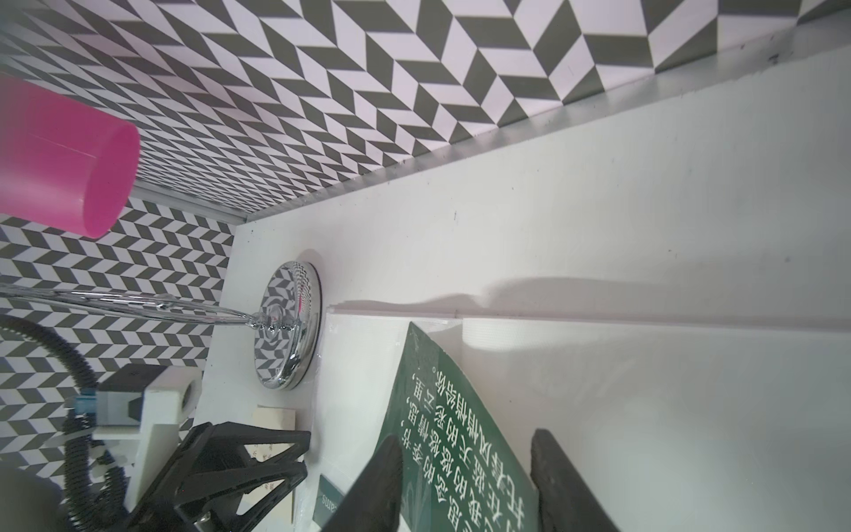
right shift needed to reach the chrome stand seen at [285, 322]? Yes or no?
no
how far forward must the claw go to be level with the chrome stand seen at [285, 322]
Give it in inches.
roughly 8.7 inches
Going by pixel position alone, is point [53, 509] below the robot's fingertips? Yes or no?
yes
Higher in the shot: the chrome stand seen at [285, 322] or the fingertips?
the chrome stand seen at [285, 322]
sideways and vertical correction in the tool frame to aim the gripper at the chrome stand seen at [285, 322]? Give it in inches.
left 7.1 inches / down 4.5 inches
